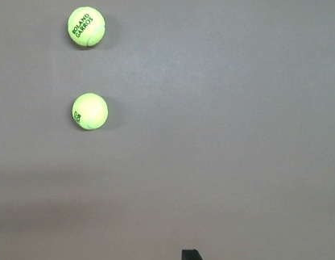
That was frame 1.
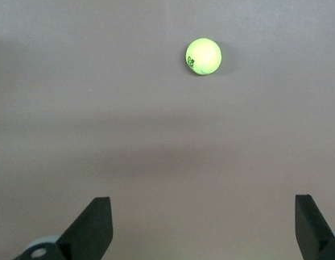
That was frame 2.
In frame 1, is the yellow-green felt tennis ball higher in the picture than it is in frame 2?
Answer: no
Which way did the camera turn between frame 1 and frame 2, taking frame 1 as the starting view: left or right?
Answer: left
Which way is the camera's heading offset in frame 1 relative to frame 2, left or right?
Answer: right
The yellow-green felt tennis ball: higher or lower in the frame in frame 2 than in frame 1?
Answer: higher
